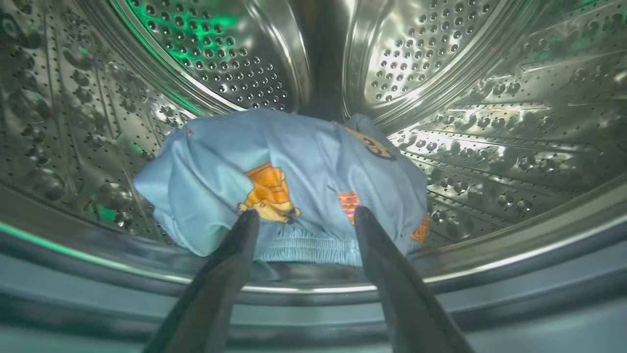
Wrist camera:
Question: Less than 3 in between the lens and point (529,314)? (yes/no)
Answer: No.

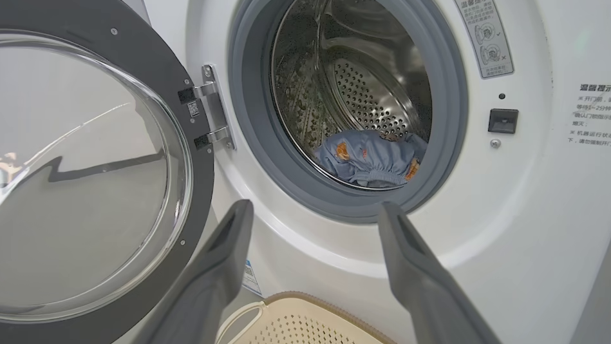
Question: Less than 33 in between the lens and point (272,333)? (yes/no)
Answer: Yes.

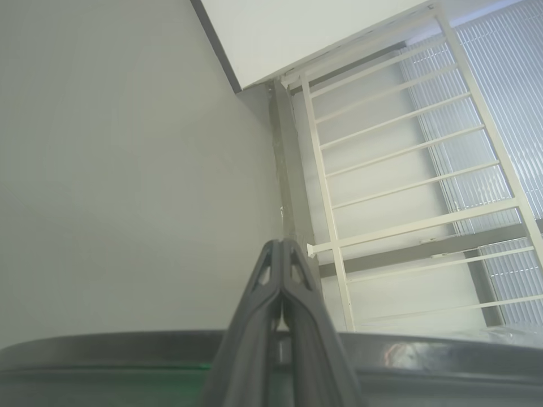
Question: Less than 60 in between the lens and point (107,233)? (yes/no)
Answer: Yes.

